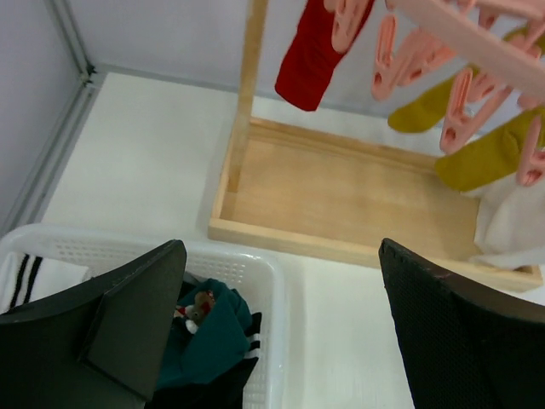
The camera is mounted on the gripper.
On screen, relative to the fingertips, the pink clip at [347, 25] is higher.
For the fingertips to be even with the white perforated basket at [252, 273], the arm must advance 5.5 in.
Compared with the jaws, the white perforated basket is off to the left.
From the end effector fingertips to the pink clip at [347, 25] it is 8.8 in.
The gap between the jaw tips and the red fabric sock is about 9.9 in.
